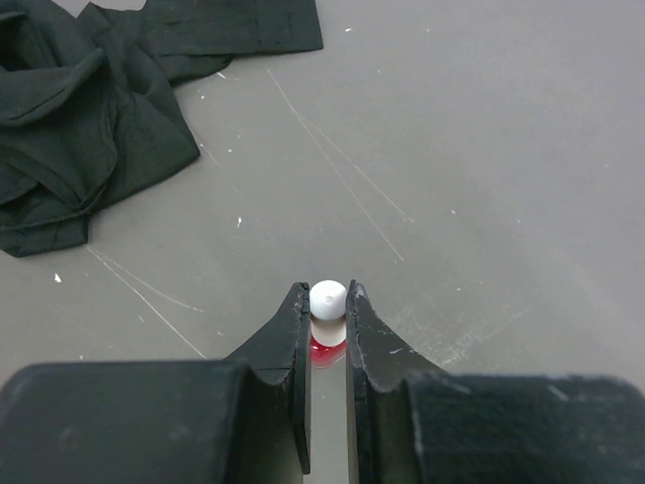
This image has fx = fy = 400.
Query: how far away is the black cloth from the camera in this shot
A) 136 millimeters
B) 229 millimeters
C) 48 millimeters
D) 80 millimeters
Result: B
